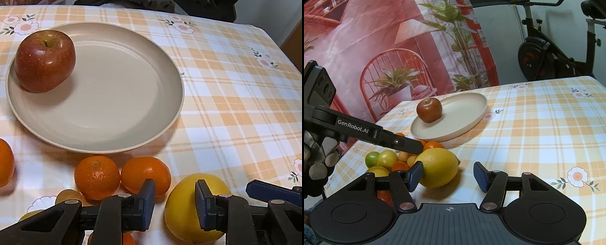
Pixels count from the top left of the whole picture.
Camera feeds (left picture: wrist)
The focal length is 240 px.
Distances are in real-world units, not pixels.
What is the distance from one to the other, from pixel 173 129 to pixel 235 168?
82 mm

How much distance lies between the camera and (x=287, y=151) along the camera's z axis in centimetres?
29.3

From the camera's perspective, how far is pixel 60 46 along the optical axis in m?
0.21

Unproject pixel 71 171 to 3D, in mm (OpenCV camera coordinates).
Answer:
(-71, 43, 204)

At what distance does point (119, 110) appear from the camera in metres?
0.25

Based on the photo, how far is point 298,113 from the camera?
1.161ft

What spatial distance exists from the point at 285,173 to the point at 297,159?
41mm

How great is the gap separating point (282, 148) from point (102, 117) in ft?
0.78

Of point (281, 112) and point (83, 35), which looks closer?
point (83, 35)

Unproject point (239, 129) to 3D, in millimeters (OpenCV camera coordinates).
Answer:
(111, 9, 290)

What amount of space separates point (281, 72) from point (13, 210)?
0.48m

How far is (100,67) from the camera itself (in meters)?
0.28

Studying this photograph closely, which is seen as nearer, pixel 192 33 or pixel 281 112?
pixel 281 112

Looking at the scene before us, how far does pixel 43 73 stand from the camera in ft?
0.68

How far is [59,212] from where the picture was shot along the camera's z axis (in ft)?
0.28

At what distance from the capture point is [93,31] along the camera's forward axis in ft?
0.98

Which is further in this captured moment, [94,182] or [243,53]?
[243,53]
